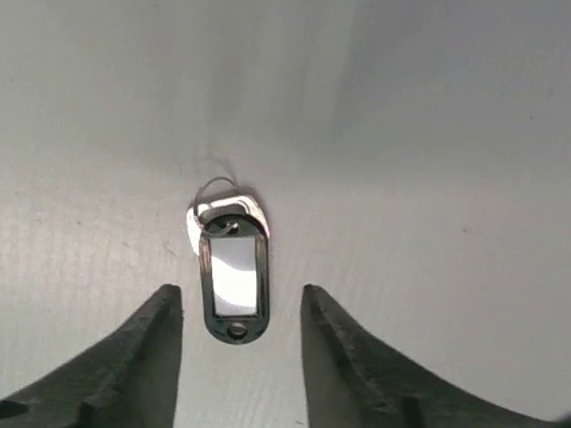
The spot at pixel (x=444, y=59): less than 40 cm from camera? Yes or no? Answer: yes
How far is the spot at pixel (x=296, y=103) from the spot at pixel (x=152, y=71)? Measure in cm. Answer: 4.2
Looking at this photo, what's the depth of the spot at pixel (x=222, y=268)? Measure in cm. Answer: 18.5
